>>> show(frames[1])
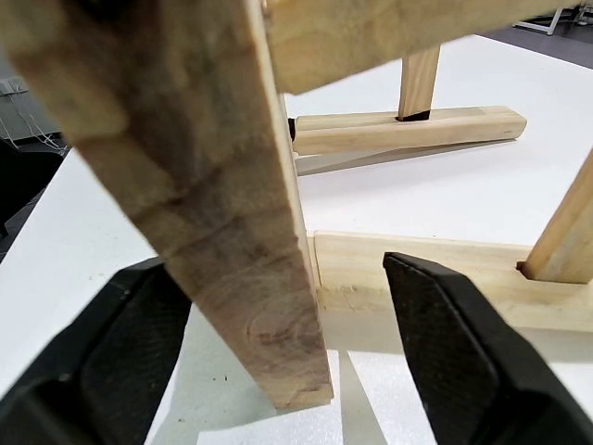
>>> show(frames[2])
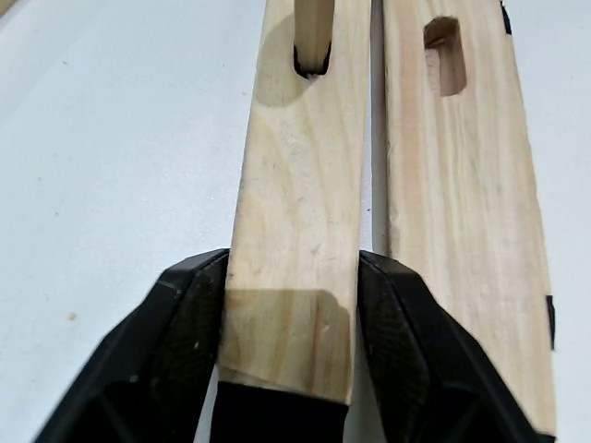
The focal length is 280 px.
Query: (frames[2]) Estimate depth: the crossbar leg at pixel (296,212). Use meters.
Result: 0.089 m.
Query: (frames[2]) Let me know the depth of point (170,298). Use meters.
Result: 0.065 m.
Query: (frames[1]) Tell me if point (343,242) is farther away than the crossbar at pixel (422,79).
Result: No.
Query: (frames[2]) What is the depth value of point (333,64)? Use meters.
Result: 0.102 m.
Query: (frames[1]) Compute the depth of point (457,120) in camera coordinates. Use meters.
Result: 0.247 m.
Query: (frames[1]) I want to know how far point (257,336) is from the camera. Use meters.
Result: 0.077 m.
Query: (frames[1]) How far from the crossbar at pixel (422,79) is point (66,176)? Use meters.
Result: 0.311 m.
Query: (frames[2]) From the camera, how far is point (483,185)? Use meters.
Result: 0.100 m.
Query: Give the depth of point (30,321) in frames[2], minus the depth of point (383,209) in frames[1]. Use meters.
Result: -0.103 m.
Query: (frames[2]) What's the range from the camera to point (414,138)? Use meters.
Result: 0.105 m.
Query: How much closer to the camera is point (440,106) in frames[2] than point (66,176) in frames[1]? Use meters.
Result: 0.136 m.
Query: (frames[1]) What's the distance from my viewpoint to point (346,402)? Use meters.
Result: 0.110 m.
